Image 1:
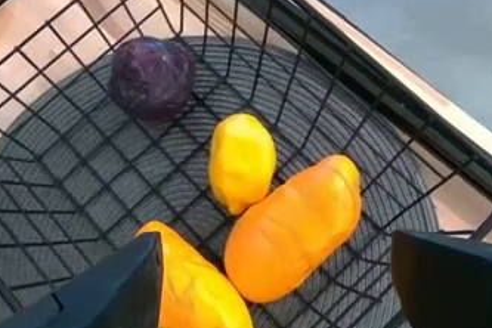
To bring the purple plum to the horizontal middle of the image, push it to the right.
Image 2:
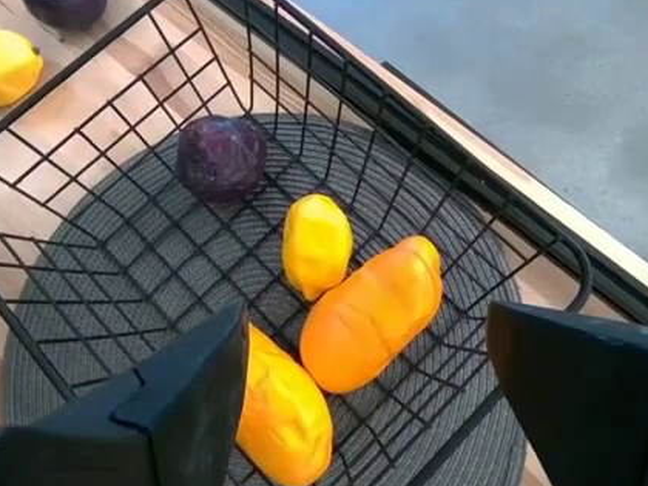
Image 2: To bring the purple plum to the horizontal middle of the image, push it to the right.
